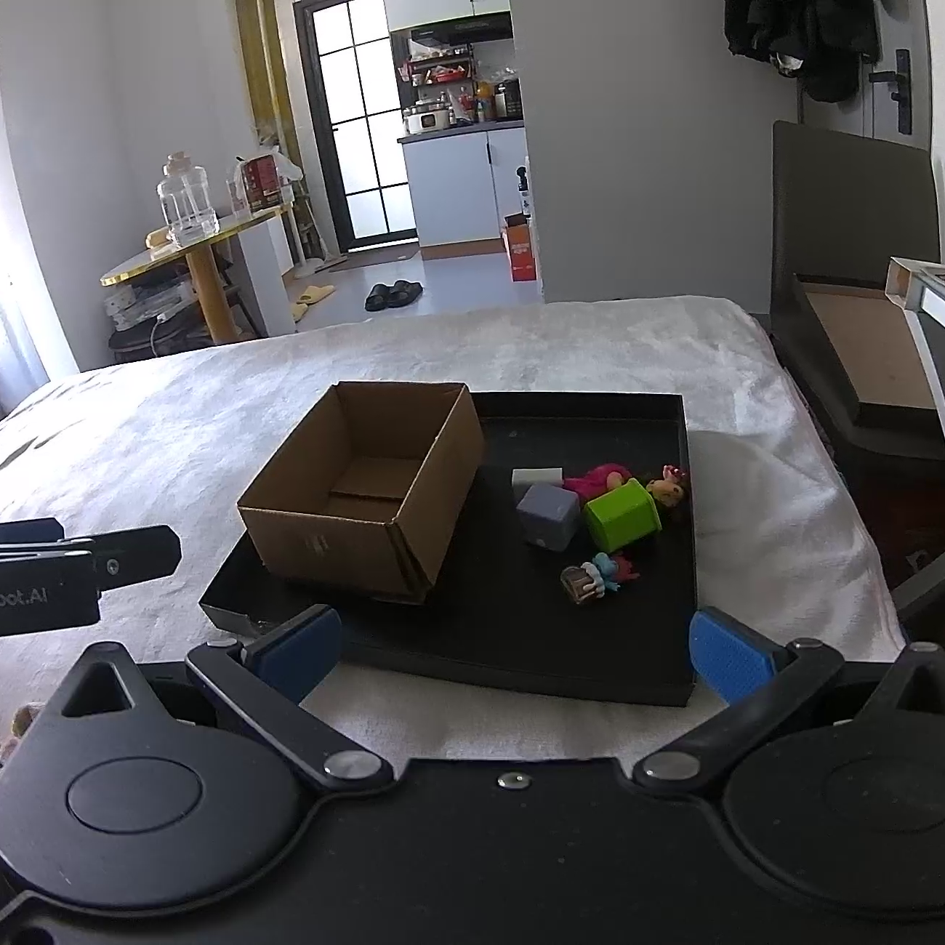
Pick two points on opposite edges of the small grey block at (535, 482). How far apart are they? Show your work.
True size: about 4.5 cm
Endpoints: (511, 487), (562, 478)
Size in the image = sqrt((562 - 511)^2 + (487 - 478)^2) = 52 px
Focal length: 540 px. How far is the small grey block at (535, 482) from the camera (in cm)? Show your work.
Distance = focal length * true size / size in the image = 540 * 4.5 / 52 = 46.7 cm
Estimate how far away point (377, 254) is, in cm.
316.9
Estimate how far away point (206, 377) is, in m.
0.91
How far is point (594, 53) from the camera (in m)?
1.25
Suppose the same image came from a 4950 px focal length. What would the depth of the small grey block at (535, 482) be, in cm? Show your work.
Distance = focal length * true size / size in the image = 4950 * 4.5 / 52 = 428.4 cm
